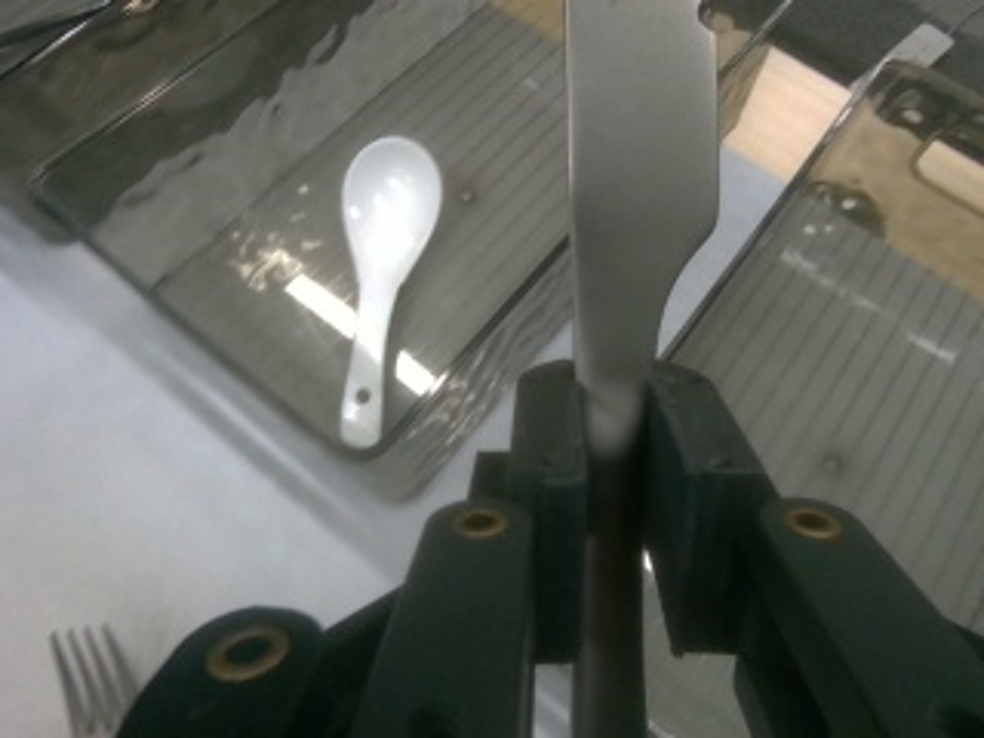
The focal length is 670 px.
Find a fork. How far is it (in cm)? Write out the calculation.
Location: (99, 687)
Edge pixels: (64, 687), (129, 671)
Apparent size = sqrt((129 - 64)^2 + (687 - 671)^2) = 67 px
Physical size ≈ 2.2 cm
Depth = focal length * physical size / apparent size = 670 * 2.2 / 67 = 22.0 cm
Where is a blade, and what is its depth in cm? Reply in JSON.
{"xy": [638, 44], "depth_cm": 8.9}
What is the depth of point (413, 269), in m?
0.30
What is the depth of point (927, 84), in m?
0.26
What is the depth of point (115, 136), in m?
0.23
